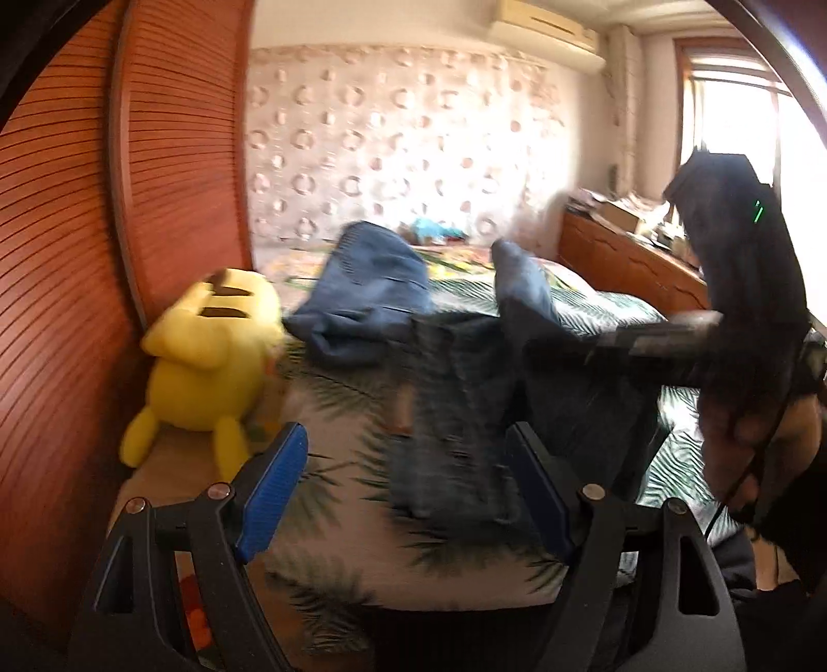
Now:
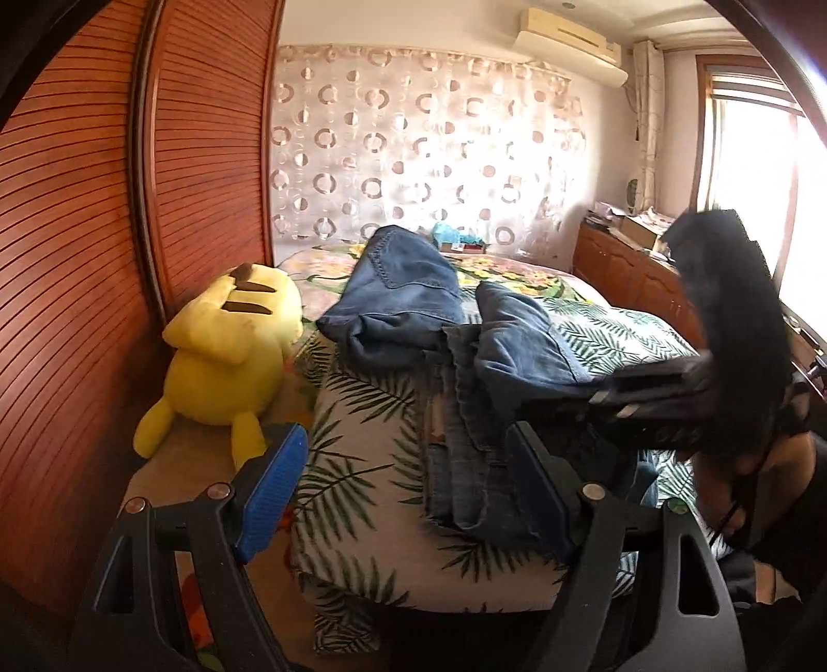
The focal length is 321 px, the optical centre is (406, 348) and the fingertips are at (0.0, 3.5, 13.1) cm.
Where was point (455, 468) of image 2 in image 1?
[419, 461]
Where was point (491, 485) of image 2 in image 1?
[454, 476]
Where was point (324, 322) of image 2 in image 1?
[291, 322]
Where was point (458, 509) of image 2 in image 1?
[421, 503]
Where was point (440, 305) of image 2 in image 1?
[407, 298]
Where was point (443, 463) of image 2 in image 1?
[406, 456]
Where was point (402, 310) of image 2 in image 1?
[368, 306]
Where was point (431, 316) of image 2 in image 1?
[397, 309]
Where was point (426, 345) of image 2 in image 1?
[391, 338]
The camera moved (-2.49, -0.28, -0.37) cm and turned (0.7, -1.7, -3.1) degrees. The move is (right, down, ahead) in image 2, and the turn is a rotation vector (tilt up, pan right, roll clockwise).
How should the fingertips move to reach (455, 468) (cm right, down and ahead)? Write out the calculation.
Match in image 1: (419, 461)
Lens distortion: too large to triangulate
Estimated depth ≈ 20.8 cm
Right of the camera ≈ 3.4 cm
Down from the camera ≈ 8.3 cm
From the fingertips = (right, down, depth) - fingertips = (3.4, 8.3, 20.8) - (0.0, 3.5, 13.1) = (3.4, 4.8, 7.7) cm
Between the fingers? no
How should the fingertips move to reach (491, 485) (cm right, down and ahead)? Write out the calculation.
Match in image 1: (454, 476)
Lens distortion: too large to triangulate
Estimated depth ≈ 19.3 cm
Right of the camera ≈ 5.6 cm
Down from the camera ≈ 9.1 cm
From the fingertips = (right, down, depth) - fingertips = (5.6, 9.1, 19.3) - (0.0, 3.5, 13.1) = (5.6, 5.6, 6.2) cm
Between the fingers? no
